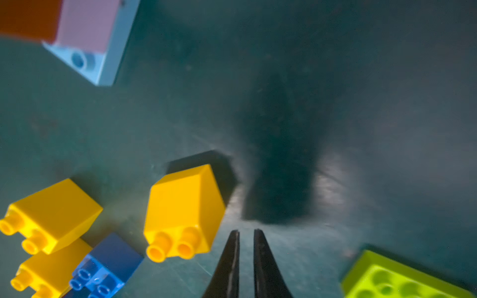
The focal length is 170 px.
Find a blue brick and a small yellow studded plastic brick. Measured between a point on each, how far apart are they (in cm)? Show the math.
Blue brick: pixel (106, 268), depth: about 11.5 cm
Small yellow studded plastic brick: pixel (186, 207), depth: about 7.9 cm
Gap across the image: about 8.4 cm
Depth gap = 11.5 - 7.9 = 3.6 cm
Total distance = sqrt(gap across the image^2 + depth gap^2) = sqrt(8.4^2 + 3.6^2) = 9.1 cm
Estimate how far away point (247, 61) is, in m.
0.08
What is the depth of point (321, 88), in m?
0.08
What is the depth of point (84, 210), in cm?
11.5
